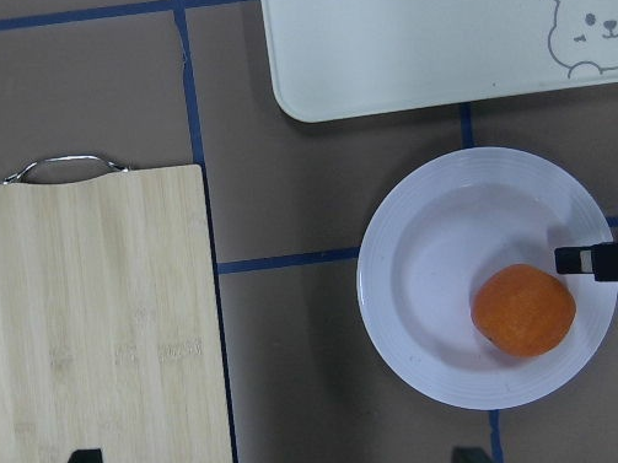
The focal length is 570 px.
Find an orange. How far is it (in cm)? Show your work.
Pixel: (524, 308)
Edges: (492, 342), (556, 278)
Size in pixels = √((556 - 492)² + (342 - 278)²) = 91 px
Real size ≈ 7.1 cm
Distance from the camera = focal length × real size / size in pixels = 570 × 7.1 / 91 = 44.5 cm
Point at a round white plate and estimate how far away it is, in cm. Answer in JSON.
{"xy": [479, 210], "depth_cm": 49.8}
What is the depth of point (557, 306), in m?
0.45
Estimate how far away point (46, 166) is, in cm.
50.6
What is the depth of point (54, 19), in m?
0.50
